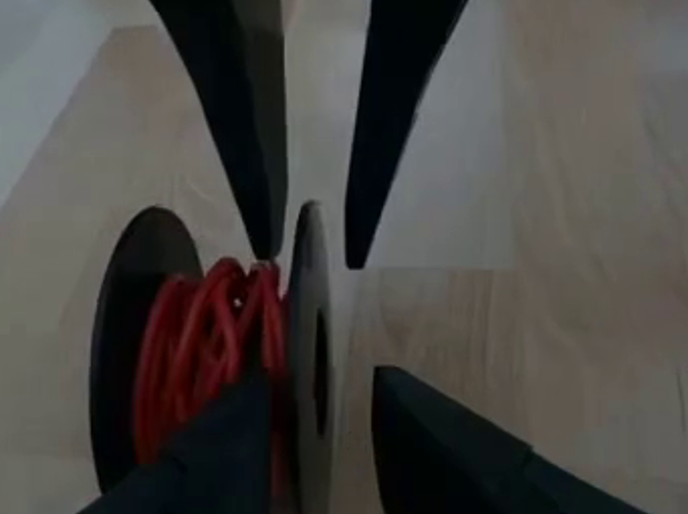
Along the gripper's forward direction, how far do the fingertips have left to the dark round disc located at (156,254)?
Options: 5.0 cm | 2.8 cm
2.8 cm
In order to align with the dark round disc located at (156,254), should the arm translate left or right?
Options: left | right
left
